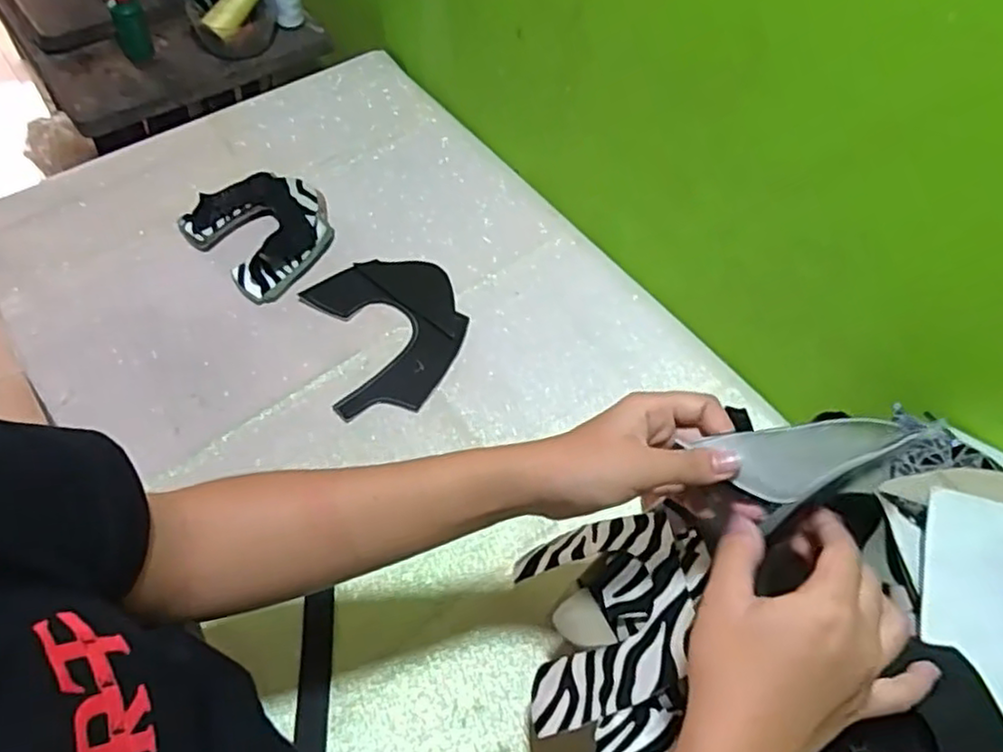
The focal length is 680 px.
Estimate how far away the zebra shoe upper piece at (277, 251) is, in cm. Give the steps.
Edges: (200, 194), (293, 285)
True size ≈ 15.3 cm
Size in pixels = √((293 - 200)² + (285 - 194)²) = 130 px
Depth = focal length · true size / size in pixels = 680 · 15.3 / 130 = 80.0 cm
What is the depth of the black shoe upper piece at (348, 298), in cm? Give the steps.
Edges: (370, 260), (416, 411)
True size ≈ 17.1 cm
Size in pixels = √((416 - 370)² + (411 - 260)²) = 158 px
Depth = focal length · true size / size in pixels = 680 · 17.1 / 158 = 73.6 cm
